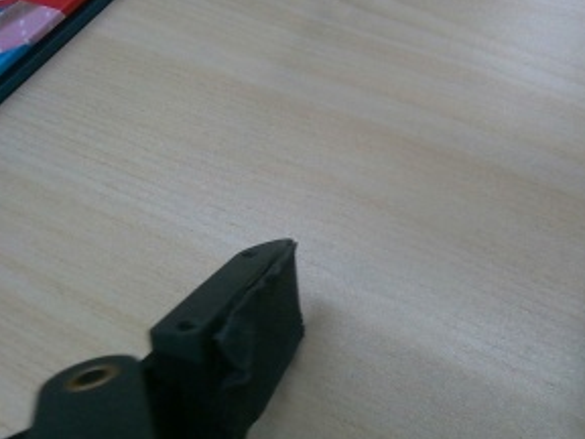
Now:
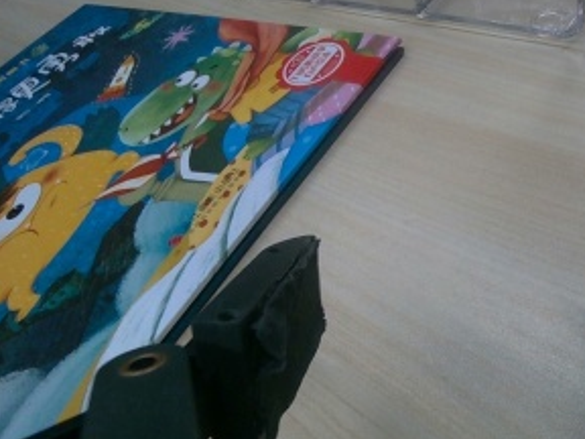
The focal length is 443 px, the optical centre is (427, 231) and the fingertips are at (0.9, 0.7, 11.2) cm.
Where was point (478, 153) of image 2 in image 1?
[208, 101]
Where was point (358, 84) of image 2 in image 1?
[57, 9]
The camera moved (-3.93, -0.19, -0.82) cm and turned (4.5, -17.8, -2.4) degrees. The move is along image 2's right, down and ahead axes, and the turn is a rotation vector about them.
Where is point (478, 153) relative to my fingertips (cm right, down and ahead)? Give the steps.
In image 1: (208, 101)
Lens distortion: small
Corrected for the turn = (208, 101) rotated by (-4.5, 17.8, 2.4) degrees = (367, 143)
Shift in x = 367 - 478 = -111 px
Pixels from centre = 367 - 427 = -60 px
Depth = (focal length × move right - pixels from centre × move ahead) / shift = (443 × (-3.93) - (-60) × (-0.82)) / (-111) = (-1740.99 - 49.2) / (-111) = -1790.19 / (-111) = 16.1 cm
Right of the camera = (x - centre x) × depth / focal length = (478 - 427) × 16.1 / 443 = 1.9 cm
Down from the camera = (y - centre y) × depth / focal length = (153 - 231) × 16.1 / 443 = -2.8 cm
Offset = (right, down, depth) - fingertips = (1.9, -2.8, 16.1) - (0.9, 0.7, 11.2) = (1.0, -3.5, 4.9) cm
Would the fingertips close on that exact spot? no
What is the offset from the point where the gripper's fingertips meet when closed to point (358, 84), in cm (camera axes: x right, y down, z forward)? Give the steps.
In image 1: (57, 9)
Lens distortion: small
Corrected for the turn = (57, 9) rotated by (-4.5, 17.8, 2.4) degrees = (261, 74)
Shift in x = 261 - 358 = -97 px
Pixels from centre = 261 - 427 = -166 px
Depth = (focal length × move right - pixels from centre × move ahead) / shift = (443 × (-3.93) - (-166) × (-0.82)) / (-97) = (-1740.99 - 136.12) / (-97) = -1877.11 / (-97) = 19.4 cm
Right of the camera = (x - centre x) × depth / focal length = (358 - 427) × 19.4 / 443 = -3.0 cm
Down from the camera = (y - centre y) × depth / focal length = (84 - 231) × 19.4 / 443 = -6.4 cm
Offset = (right, down, depth) - fingertips = (-3.0, -6.4, 19.4) - (0.9, 0.7, 11.2) = (-3.9, -7.1, 8.2) cm
Would the fingertips close on that exact spot? no
